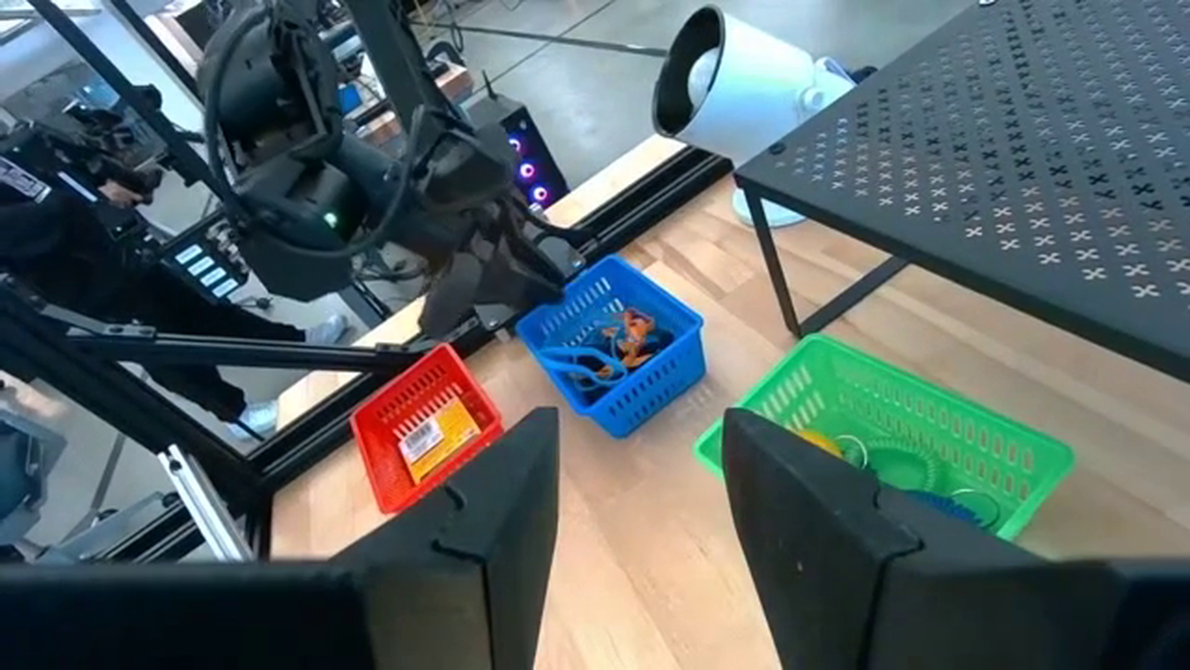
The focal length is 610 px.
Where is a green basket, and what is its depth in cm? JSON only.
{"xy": [837, 393], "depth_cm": 39.5}
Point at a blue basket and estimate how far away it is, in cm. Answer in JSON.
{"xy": [608, 289], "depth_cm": 56.5}
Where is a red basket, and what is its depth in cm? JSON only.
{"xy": [436, 380], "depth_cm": 58.3}
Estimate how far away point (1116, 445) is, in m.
0.314
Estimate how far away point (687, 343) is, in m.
0.439
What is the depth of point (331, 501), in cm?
58.0
